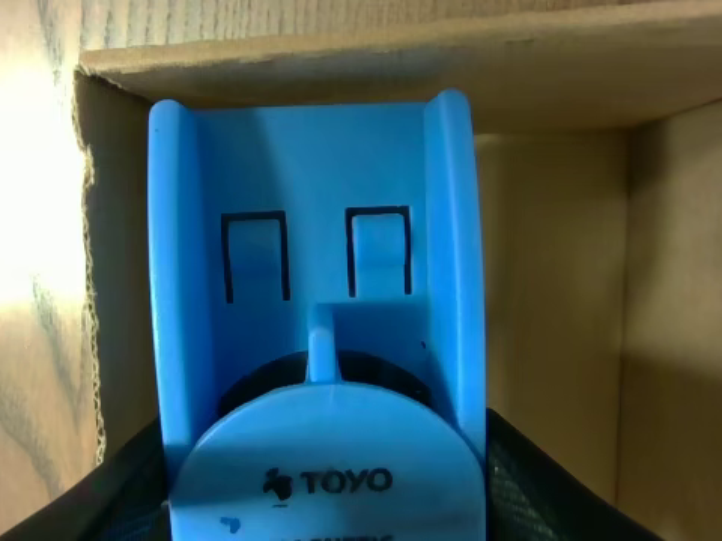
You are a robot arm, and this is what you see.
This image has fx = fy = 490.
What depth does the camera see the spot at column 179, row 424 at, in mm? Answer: 73 mm.
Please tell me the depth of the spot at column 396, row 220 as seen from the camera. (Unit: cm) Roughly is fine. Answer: 8 cm.
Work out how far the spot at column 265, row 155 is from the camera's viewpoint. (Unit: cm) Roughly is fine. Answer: 8 cm.
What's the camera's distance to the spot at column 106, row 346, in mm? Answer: 88 mm.
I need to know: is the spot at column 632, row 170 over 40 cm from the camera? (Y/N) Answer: N.
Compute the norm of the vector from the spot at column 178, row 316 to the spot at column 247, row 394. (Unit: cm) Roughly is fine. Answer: 2 cm.
